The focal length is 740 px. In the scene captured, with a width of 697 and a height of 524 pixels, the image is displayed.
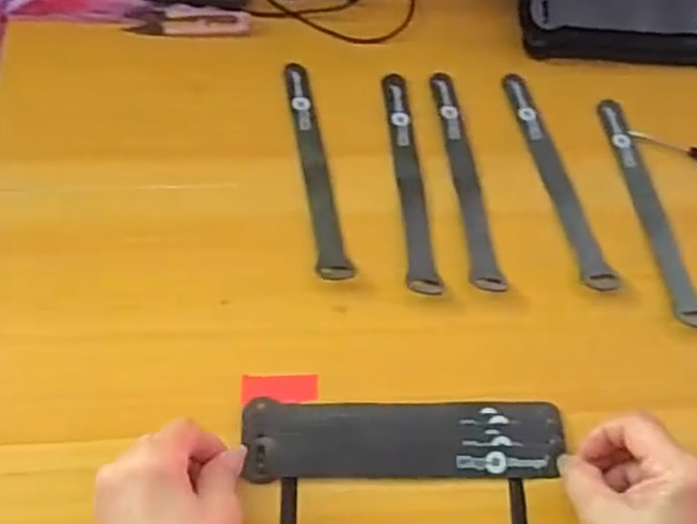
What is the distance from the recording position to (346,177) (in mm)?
551

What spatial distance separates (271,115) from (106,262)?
169 millimetres

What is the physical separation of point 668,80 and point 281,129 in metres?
0.31

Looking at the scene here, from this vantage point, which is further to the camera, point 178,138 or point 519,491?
point 178,138

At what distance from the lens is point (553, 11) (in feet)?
1.92

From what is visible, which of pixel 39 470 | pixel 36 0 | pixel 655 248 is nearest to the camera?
pixel 39 470

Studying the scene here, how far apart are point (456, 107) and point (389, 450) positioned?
275mm

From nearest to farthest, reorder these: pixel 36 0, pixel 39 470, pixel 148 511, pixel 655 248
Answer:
1. pixel 148 511
2. pixel 39 470
3. pixel 655 248
4. pixel 36 0

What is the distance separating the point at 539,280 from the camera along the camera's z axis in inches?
20.32

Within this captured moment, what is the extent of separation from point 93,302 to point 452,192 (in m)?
0.26

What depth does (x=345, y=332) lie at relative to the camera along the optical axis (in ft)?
1.63

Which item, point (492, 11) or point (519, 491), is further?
point (492, 11)

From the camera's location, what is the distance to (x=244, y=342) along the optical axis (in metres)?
0.49

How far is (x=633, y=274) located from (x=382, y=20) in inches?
11.42

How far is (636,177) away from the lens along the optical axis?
55.7cm

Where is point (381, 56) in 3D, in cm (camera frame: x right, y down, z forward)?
(2.6, -16.5, 60.7)

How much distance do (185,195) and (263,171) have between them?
0.196ft

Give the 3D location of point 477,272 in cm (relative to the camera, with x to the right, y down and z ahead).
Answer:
(9.1, 0.8, 51.7)

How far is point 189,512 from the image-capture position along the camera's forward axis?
37.0cm

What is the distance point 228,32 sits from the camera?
61.2cm

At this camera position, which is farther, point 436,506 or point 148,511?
point 436,506

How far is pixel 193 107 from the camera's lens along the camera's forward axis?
583 mm

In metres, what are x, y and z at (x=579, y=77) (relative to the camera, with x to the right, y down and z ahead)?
(0.183, -0.146, 0.594)
